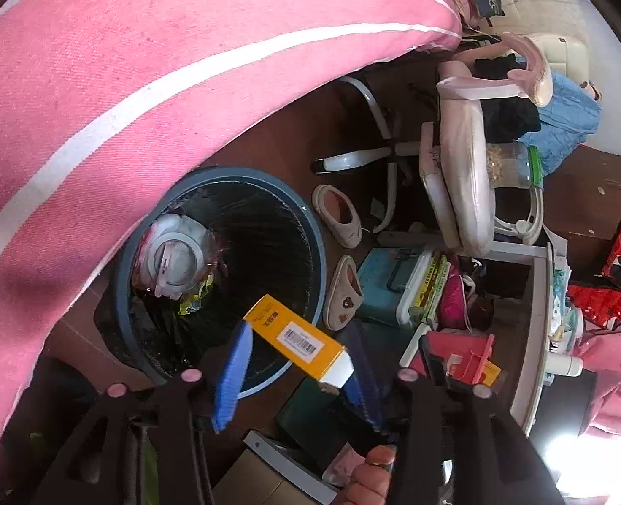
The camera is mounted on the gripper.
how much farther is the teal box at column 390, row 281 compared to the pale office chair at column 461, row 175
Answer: 42.9 centimeters
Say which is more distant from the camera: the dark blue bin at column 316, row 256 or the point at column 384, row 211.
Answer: the point at column 384, row 211
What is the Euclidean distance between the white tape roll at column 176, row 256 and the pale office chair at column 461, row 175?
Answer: 55.2 centimeters
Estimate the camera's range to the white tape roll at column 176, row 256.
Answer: 39.1 centimeters
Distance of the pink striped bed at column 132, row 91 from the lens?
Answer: 5.7 centimeters
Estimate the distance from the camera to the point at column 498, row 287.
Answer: 88.1 centimeters
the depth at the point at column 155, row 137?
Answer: 7.9 centimeters
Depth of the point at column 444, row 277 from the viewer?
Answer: 79.8 centimeters
